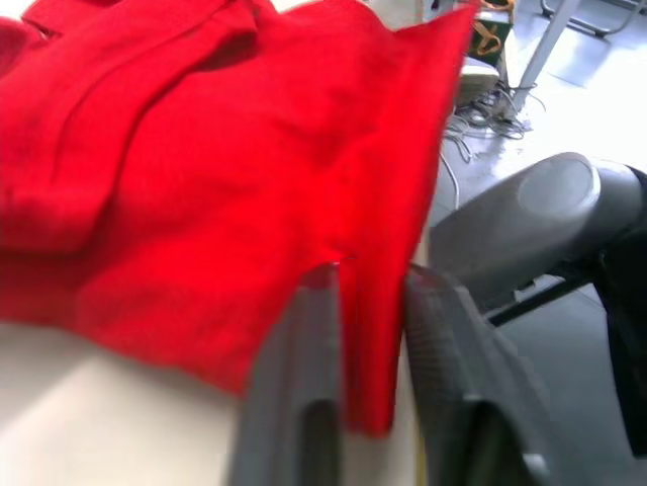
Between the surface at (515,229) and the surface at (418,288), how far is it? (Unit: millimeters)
310 millimeters
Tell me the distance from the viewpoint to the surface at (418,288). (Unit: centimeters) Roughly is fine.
8 centimeters
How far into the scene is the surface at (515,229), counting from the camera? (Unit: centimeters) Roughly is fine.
35 centimeters
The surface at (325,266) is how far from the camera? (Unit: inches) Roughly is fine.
3 inches
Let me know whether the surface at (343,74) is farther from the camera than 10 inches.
no
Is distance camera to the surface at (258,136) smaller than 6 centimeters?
no
